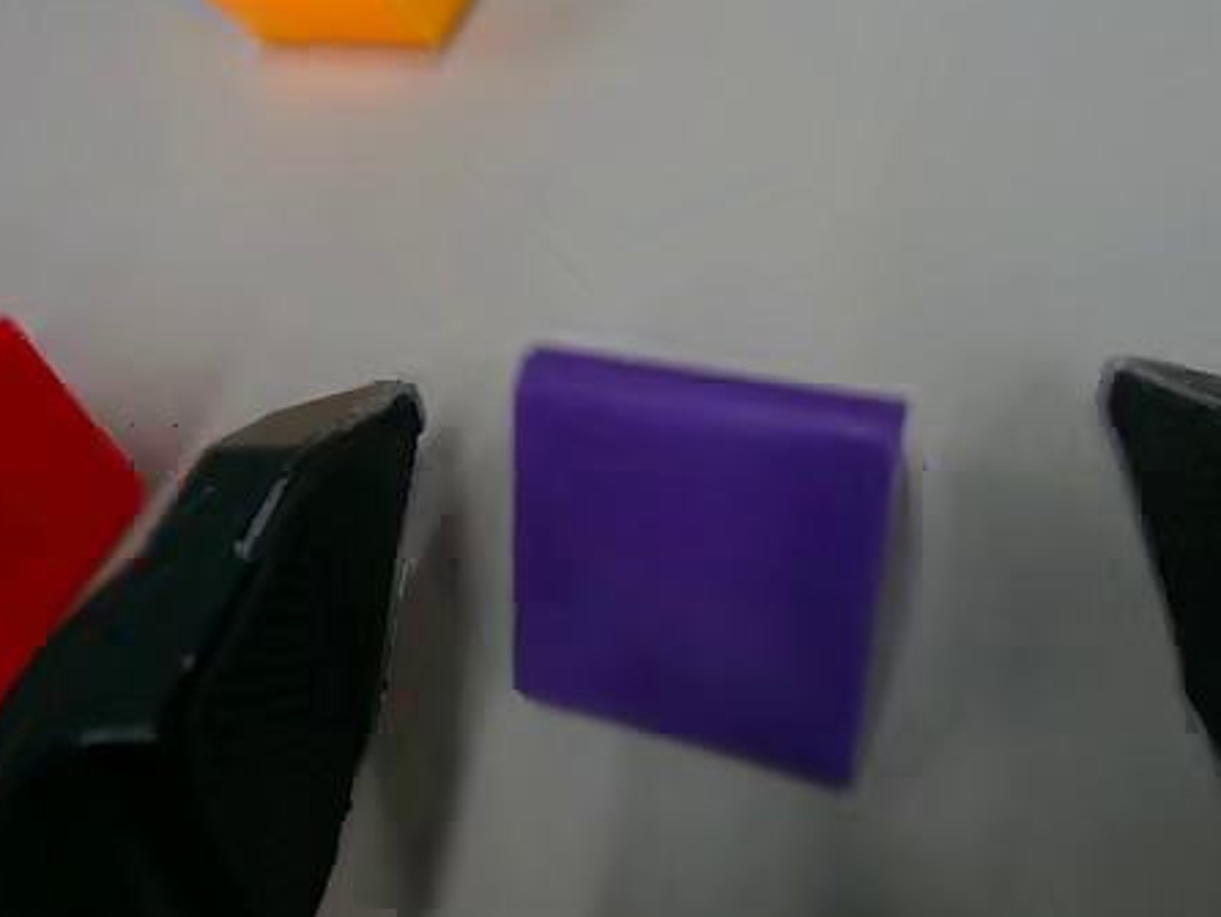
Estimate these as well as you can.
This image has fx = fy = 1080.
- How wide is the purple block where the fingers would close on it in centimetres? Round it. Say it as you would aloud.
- three centimetres
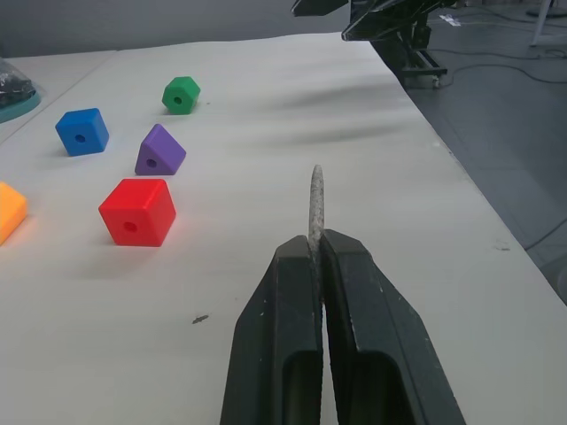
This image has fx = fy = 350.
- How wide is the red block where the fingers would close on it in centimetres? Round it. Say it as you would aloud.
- four centimetres
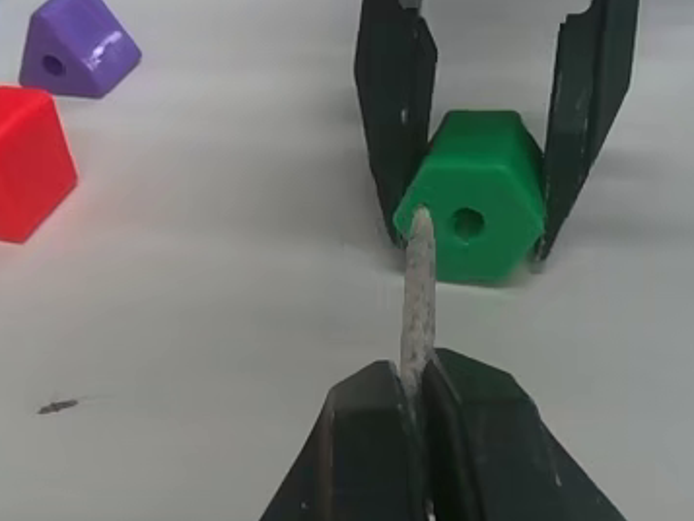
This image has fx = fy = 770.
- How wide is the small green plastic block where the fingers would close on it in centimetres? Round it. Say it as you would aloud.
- three centimetres
